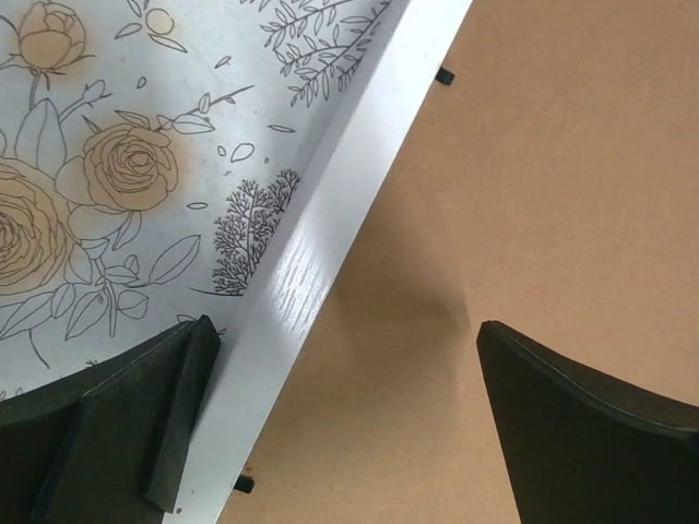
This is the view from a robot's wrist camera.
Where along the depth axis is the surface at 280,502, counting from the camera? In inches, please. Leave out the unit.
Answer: 6.6
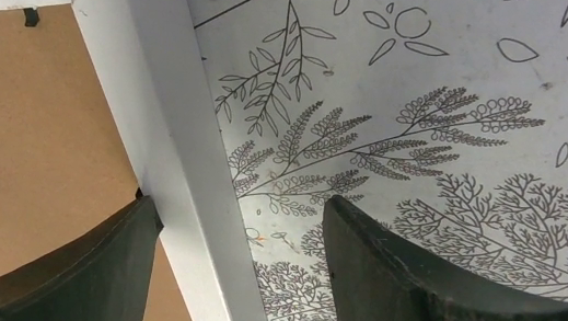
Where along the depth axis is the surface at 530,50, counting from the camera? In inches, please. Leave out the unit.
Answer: 4.4
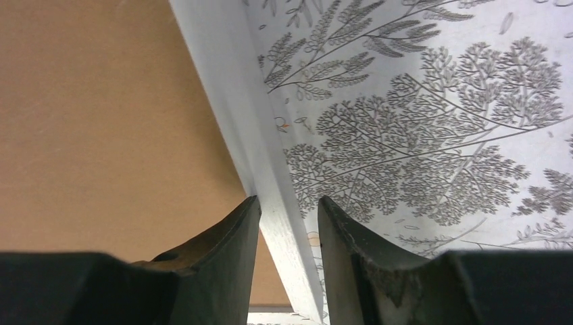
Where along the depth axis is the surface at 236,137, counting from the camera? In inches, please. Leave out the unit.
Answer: 5.6
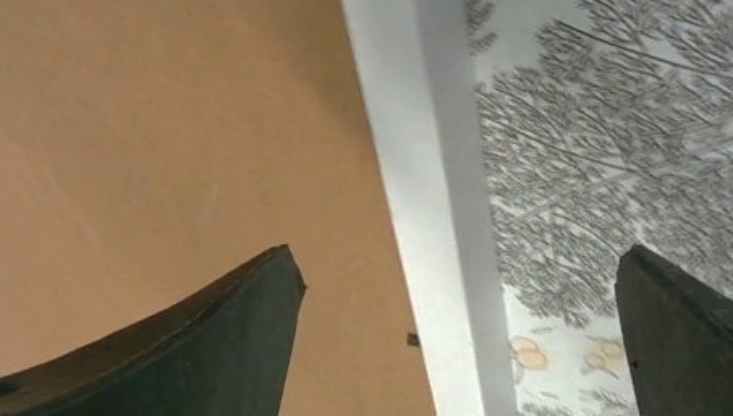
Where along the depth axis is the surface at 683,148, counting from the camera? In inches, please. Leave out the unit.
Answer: 6.3
